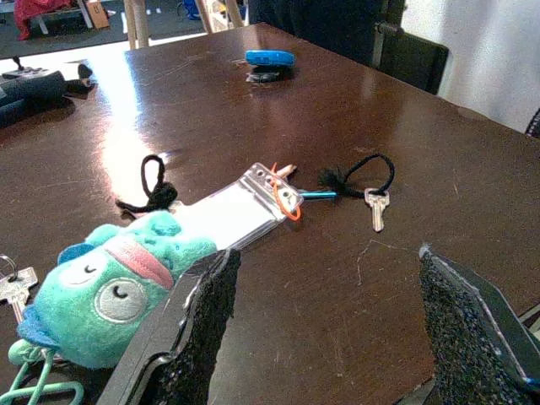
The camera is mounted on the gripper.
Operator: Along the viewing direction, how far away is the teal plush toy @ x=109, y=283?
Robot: Roughly 0.170 metres.
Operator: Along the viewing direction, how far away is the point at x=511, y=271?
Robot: Roughly 0.224 metres.
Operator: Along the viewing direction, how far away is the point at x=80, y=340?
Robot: Roughly 0.160 metres.
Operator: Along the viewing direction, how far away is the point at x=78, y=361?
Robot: Roughly 0.166 metres.
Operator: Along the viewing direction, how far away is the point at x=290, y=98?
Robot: Roughly 0.431 metres.
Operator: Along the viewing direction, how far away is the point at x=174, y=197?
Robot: Roughly 0.283 metres.
